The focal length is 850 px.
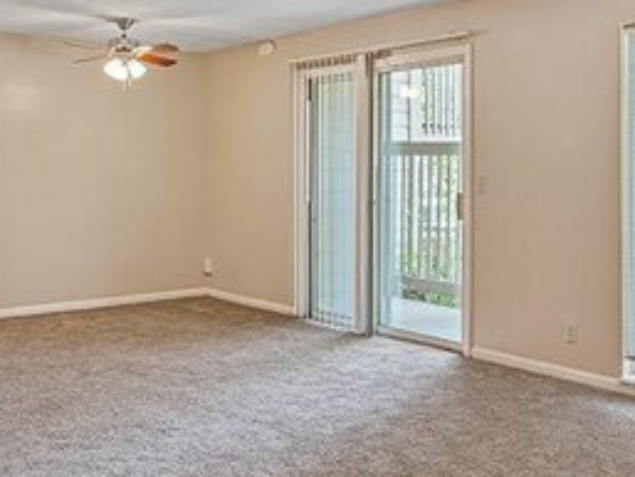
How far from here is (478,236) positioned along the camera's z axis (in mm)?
5571

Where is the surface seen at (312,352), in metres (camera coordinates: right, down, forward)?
(-0.03, 0.77, 5.92)

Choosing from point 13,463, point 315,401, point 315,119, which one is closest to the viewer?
point 13,463

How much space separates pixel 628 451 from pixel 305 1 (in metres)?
3.46

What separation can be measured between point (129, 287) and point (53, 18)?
2.65 meters

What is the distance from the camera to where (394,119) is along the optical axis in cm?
634

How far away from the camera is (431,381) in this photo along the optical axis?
16.7 ft

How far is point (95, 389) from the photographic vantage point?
4979 millimetres

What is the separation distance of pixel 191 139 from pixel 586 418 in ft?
16.5

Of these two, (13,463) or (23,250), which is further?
(23,250)

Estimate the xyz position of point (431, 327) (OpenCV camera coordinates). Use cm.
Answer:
(84, 64, 629)

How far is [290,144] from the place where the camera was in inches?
282

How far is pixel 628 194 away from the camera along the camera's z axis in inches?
185

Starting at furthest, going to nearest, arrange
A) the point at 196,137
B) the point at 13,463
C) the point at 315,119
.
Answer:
the point at 196,137 → the point at 315,119 → the point at 13,463

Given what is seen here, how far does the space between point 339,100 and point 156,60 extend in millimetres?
1604

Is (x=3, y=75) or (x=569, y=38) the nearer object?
(x=569, y=38)

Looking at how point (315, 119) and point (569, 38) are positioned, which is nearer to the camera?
point (569, 38)

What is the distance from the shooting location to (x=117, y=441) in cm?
406

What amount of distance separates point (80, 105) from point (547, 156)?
4307 millimetres

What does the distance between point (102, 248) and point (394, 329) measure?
9.46 ft

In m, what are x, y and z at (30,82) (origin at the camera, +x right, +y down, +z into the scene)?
(-2.44, -1.34, 7.22)

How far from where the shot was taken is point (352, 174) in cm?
665

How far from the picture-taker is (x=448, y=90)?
19.3 feet
